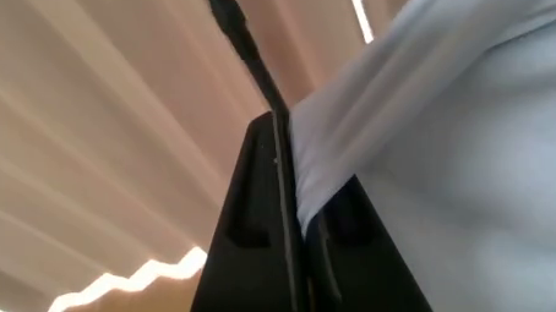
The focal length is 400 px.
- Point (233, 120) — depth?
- 34.5 inches
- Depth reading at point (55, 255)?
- 47.0 inches
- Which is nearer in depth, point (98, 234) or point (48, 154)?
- Point (48, 154)
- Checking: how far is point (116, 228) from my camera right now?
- 44.7 inches
